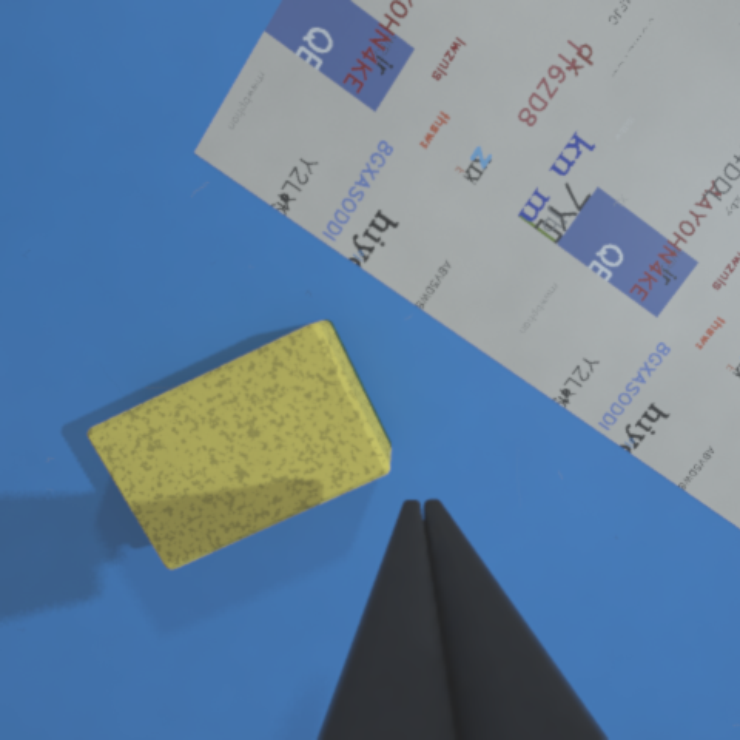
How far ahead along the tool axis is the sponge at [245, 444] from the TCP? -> About 3.7 cm
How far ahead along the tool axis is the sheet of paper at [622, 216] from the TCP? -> About 6.0 cm
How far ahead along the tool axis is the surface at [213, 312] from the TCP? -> About 6.5 cm
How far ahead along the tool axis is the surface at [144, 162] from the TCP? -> About 6.4 cm
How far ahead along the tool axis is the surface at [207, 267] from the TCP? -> About 6.5 cm
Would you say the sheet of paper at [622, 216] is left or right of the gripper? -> Right
